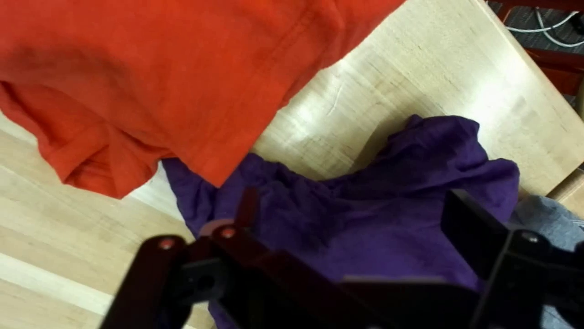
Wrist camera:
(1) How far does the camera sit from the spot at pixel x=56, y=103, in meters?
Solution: Roughly 0.212 m
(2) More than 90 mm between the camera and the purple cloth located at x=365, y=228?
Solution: Yes
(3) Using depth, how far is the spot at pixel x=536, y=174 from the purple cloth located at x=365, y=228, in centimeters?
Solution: Roughly 21.7 cm
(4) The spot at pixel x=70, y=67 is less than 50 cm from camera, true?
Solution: Yes
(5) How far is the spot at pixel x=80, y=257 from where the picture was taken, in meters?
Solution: Roughly 0.290 m
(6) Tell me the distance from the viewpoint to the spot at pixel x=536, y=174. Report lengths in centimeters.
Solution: Roughly 32.1 cm
